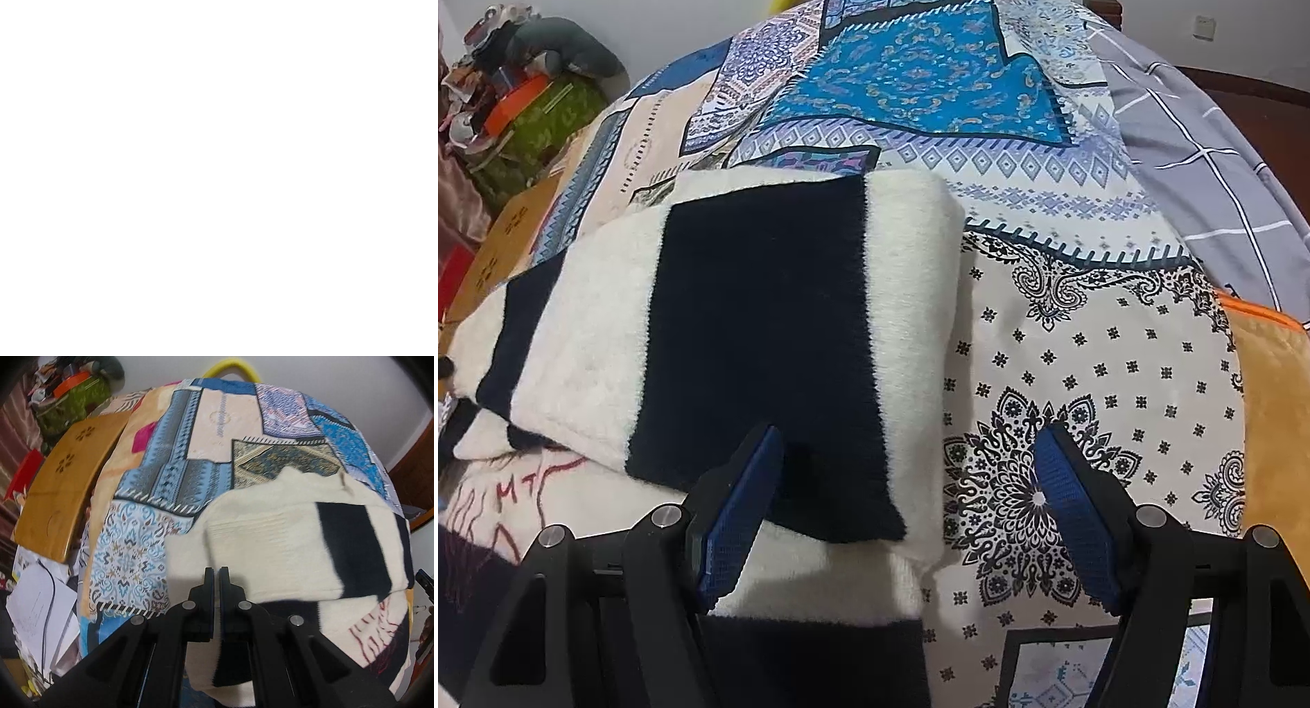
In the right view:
Relative to the camera, the fluffy cream-and-navy striped sweater at (752,338) sits at a depth of 15.4 centimetres.
Measured from the camera, the farther of the patchwork bedspread at (1093,365) and point (653,458) is the patchwork bedspread at (1093,365).
The depth of point (1157,171) is 27.1 centimetres.
Point (891,481) sits 13.5 centimetres from the camera.
